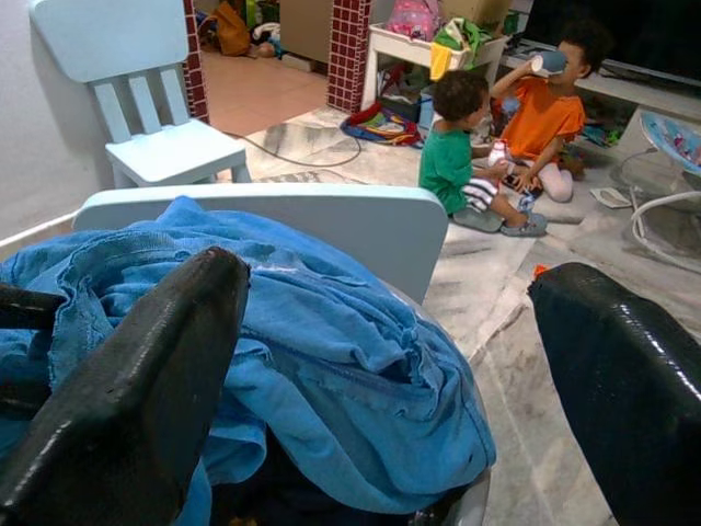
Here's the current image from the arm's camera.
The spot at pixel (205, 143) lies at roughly 46.6in from the camera.
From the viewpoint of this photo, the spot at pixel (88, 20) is 40.3in away.
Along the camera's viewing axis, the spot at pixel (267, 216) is 16.5in out.
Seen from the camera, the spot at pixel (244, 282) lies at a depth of 4.0in.
